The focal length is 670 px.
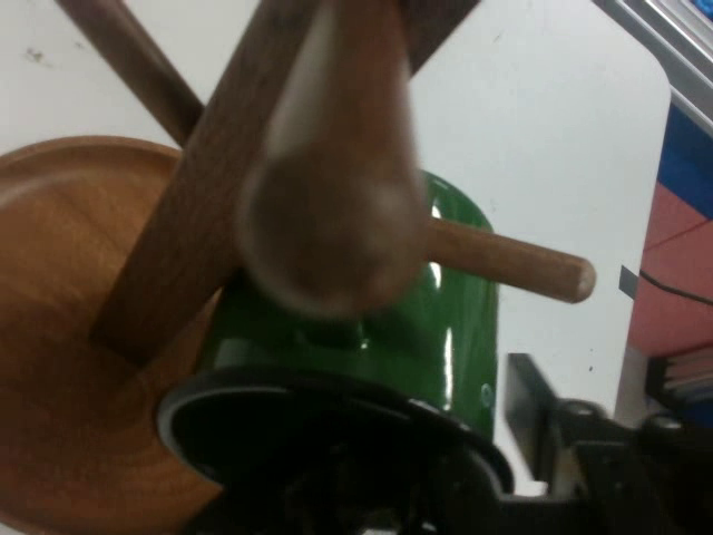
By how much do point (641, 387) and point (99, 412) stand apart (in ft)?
3.787

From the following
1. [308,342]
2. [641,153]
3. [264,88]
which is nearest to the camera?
[264,88]

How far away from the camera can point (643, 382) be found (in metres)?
1.217

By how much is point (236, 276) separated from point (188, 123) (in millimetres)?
38

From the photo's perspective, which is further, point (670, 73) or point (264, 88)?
point (670, 73)

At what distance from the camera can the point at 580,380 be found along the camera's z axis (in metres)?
0.364

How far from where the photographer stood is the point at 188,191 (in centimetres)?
14.1

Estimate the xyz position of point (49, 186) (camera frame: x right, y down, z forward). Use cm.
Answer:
(-11.5, -3.0, 25.4)

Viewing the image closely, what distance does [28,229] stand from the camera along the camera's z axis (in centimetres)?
24.7

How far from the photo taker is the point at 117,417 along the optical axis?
0.779ft

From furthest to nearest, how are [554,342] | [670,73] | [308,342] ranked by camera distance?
[670,73] → [554,342] → [308,342]

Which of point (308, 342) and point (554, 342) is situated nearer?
point (308, 342)

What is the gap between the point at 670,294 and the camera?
3.565ft

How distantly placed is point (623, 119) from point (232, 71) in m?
0.416

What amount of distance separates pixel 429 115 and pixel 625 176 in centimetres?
15.2

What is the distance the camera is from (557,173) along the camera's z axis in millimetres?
416

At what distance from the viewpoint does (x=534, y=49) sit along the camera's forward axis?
448 millimetres

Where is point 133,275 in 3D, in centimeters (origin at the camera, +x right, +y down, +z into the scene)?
(-6.2, 0.3, 18.6)

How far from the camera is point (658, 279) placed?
1.063 meters

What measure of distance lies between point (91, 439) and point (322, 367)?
13.7 centimetres

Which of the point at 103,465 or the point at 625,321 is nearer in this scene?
the point at 103,465

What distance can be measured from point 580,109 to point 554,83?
0.083ft

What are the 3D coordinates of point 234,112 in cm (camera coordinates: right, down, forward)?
(-2.1, -2.7, 11.7)
